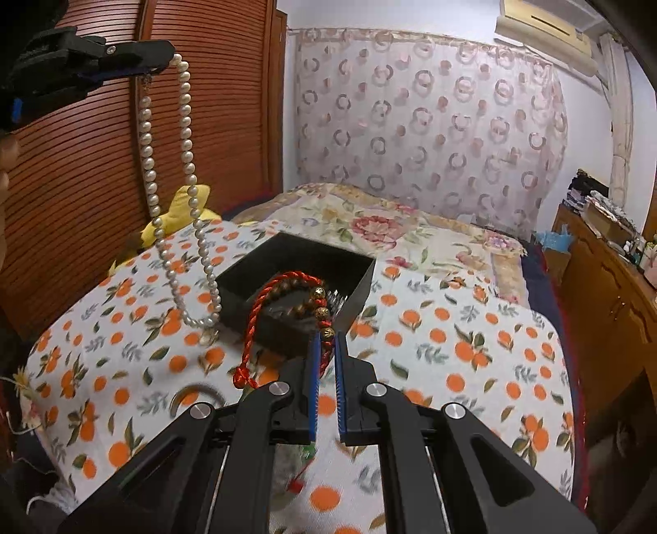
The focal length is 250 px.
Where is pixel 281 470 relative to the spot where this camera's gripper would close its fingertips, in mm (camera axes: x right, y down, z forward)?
(-36, 108, 18)

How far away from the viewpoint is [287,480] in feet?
0.461

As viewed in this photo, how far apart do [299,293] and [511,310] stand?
301mm

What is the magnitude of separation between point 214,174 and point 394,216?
2.949ft

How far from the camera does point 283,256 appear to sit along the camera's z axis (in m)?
0.328

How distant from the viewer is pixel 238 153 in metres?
1.058

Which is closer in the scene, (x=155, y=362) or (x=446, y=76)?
(x=155, y=362)

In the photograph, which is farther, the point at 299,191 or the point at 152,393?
the point at 299,191

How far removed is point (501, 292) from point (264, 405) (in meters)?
0.941

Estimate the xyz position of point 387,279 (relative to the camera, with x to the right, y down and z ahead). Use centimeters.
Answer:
(8.3, 0.4, 34.0)

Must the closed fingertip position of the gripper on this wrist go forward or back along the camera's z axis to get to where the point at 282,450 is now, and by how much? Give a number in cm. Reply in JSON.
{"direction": "forward", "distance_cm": 3.1}

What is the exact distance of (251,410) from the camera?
0.214 ft

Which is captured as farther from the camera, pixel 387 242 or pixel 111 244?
pixel 387 242

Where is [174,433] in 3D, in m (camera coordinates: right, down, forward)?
(-0.043, 0.044, 0.051)

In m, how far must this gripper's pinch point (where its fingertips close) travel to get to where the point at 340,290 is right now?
0.180

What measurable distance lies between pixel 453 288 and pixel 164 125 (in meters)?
0.995

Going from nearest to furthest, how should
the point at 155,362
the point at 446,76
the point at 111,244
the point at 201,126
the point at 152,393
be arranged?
1. the point at 152,393
2. the point at 155,362
3. the point at 111,244
4. the point at 201,126
5. the point at 446,76

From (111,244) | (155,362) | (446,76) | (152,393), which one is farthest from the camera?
(446,76)

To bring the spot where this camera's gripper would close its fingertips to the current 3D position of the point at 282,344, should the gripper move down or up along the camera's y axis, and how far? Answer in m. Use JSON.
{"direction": "down", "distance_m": 0.024}

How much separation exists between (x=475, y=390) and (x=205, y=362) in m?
0.270

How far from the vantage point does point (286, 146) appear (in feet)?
6.785

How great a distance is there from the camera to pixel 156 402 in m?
0.176

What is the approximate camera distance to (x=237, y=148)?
1.039m

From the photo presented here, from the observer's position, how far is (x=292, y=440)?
66 mm

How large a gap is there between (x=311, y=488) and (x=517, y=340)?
0.945 ft

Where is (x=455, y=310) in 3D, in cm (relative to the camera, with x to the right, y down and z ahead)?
(16.5, 4.2, 29.4)

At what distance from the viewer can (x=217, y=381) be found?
206mm
